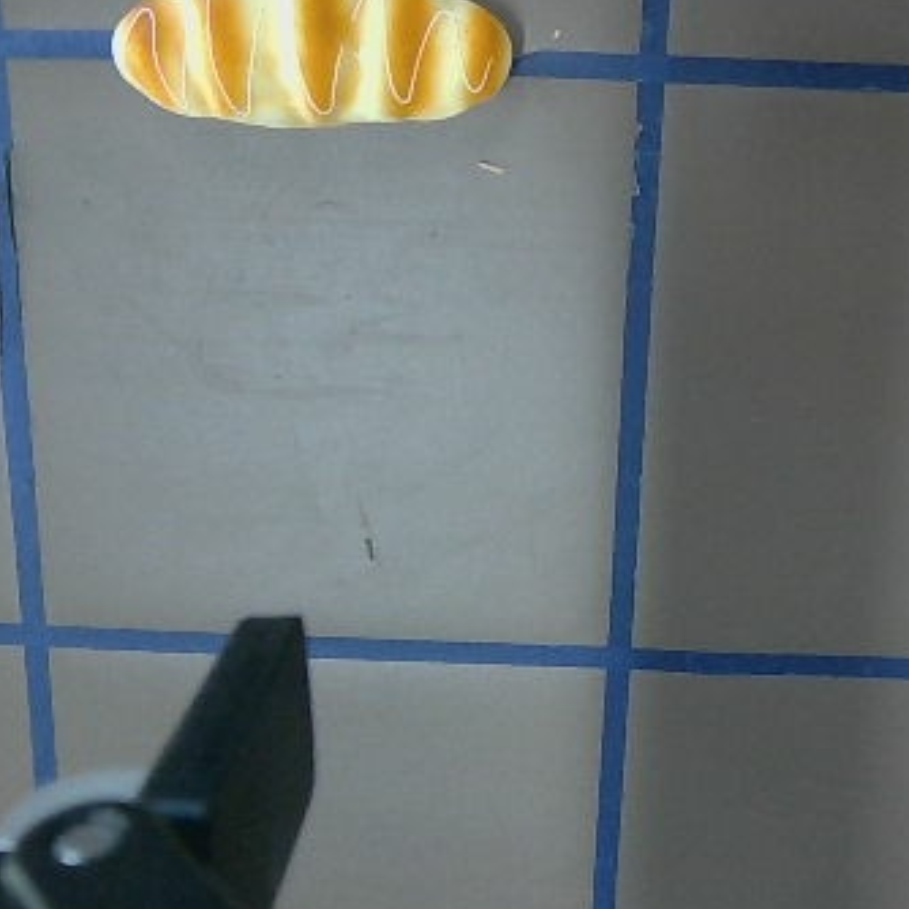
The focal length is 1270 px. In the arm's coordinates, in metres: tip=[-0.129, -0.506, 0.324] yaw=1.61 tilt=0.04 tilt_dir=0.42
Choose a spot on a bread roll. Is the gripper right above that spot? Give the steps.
Bread roll: pixel (314, 36)
Where the gripper would land: (638, 228)
Error right in the image ≈ -0.107 m
Error up in the image ≈ 0.071 m
Image right, in the arm's axes = (cos(yaw), sin(yaw)) = (cos(1.61), sin(1.61)) = (-0.039, 0.999)
Image up, in the arm's axes = (-sin(yaw), cos(yaw)) = (-0.999, -0.039)
Move = error right × image right + error up × image up = -0.107 × (-0.039, 0.999) + 0.071 × (-0.999, -0.039) = (-0.067, -0.110) m
Target = tip + move = (-0.129, -0.506) + (-0.067, -0.110) = (-0.196, -0.616) m
Distance to move = √((-0.067)² + (-0.110)²) = 0.129 m
Lined up (within 0.02 m)? 0.129 ≥ 0.02, so no
